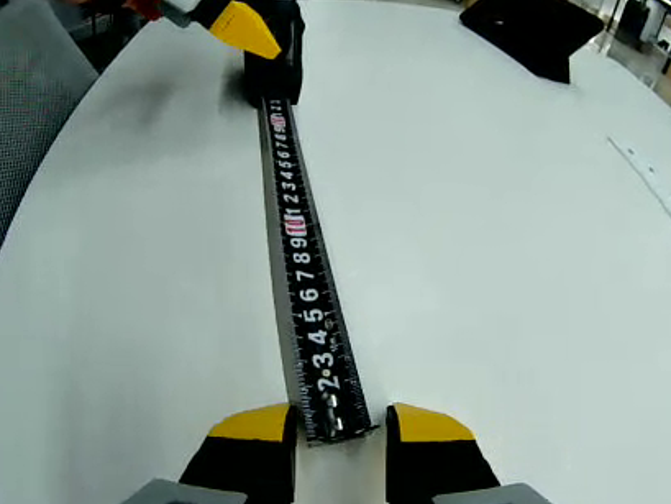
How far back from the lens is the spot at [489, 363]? Approximately 14.5cm
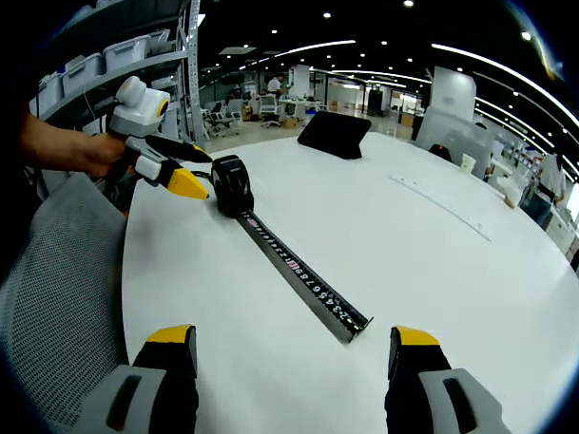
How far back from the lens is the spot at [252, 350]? Approximately 14.6cm
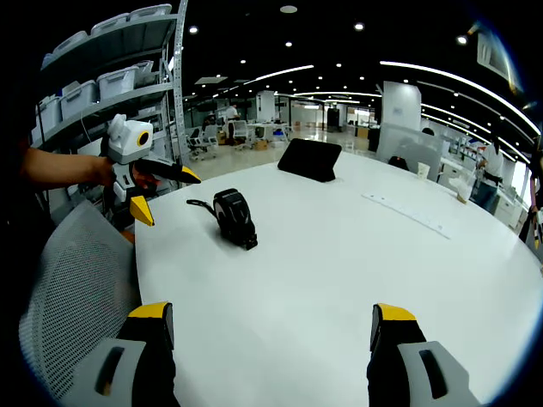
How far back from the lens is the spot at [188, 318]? Approximately 17.9cm
